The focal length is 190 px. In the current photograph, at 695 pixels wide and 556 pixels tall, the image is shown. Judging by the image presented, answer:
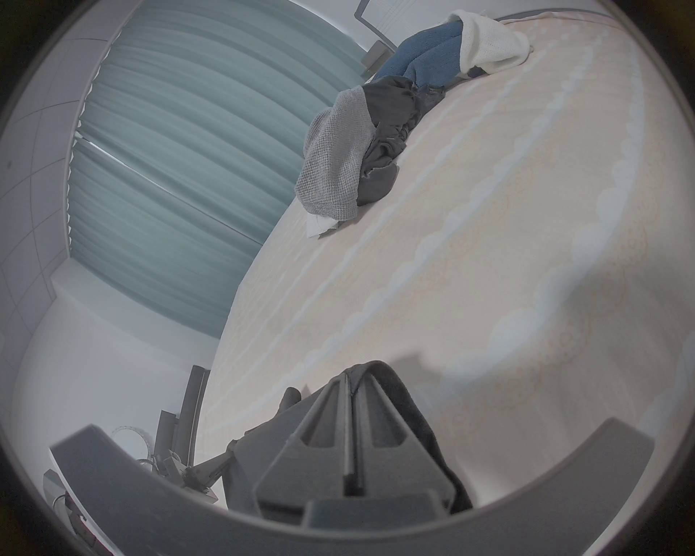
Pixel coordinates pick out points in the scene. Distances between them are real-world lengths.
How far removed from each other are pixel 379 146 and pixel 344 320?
0.217 metres

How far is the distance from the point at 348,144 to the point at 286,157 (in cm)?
128.6

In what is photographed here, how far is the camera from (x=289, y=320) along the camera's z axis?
25.8 centimetres

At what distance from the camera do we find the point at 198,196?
3.865 feet

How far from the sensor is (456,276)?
0.327ft

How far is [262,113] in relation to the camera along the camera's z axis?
3.117 ft

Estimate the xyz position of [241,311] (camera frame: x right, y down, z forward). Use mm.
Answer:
(-405, 127, 661)

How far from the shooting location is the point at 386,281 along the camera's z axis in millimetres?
143

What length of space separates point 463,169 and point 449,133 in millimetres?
80

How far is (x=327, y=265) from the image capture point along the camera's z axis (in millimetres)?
237

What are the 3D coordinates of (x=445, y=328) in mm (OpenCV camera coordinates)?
(53, 27, 92)

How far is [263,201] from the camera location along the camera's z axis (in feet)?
4.398

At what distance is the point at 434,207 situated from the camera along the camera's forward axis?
135mm

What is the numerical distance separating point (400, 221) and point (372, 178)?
0.073 meters

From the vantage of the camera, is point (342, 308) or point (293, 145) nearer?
point (342, 308)

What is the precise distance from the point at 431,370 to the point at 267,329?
29.6 cm

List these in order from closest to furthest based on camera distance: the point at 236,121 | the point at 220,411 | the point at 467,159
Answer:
1. the point at 467,159
2. the point at 220,411
3. the point at 236,121

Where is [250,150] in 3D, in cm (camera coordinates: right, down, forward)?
(-69.0, -90.8, 108.8)

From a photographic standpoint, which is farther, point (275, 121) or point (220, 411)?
point (275, 121)

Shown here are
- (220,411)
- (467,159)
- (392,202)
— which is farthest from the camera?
(220,411)

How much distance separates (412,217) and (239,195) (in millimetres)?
1543

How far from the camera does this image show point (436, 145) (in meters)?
0.170

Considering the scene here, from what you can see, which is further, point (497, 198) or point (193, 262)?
point (193, 262)
